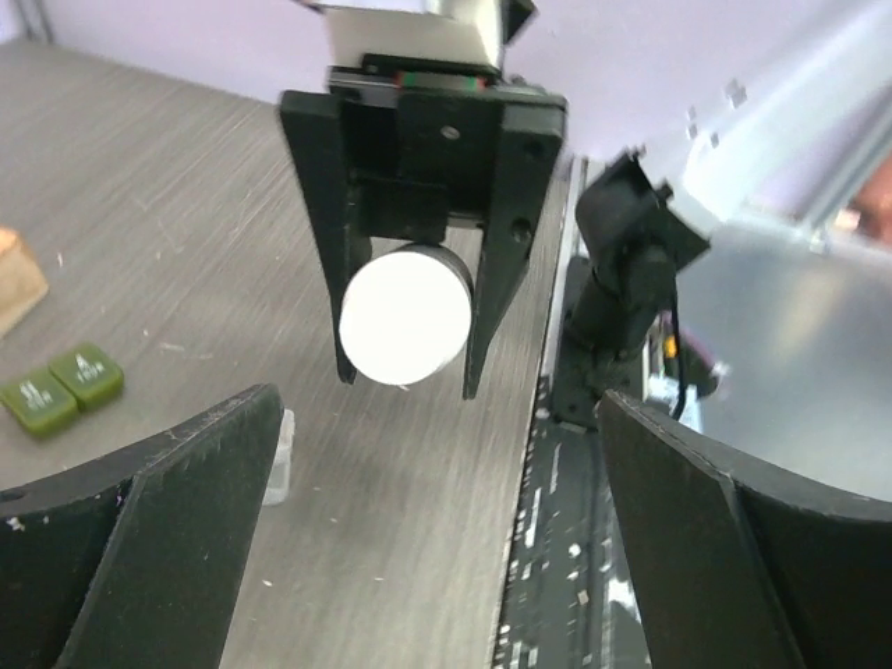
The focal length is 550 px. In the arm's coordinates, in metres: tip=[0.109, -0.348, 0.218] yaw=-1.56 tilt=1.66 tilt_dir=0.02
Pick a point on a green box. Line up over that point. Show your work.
Green box: pixel (85, 370)
Spot straight below the gripper: (401, 632)
Error right in the image ≈ -0.210 m
Error up in the image ≈ 0.132 m
Image right, in the arm's axes = (cos(yaw), sin(yaw)) = (cos(-1.56), sin(-1.56)) = (0.011, -1.000)
Image up, in the arm's axes = (-sin(yaw), cos(yaw)) = (1.000, 0.011)
Move = error right · image right + error up · image up = -0.210 · (0.011, -1.000) + 0.132 · (1.000, 0.011) = (0.130, 0.211) m
Target = tip + move = (0.109, -0.348) + (0.130, 0.211) = (0.239, -0.137) m
Distance to move = √(0.130² + 0.211²) = 0.248 m
Lined up to begin with (within 0.02 m)? 0.248 ≥ 0.02, so no
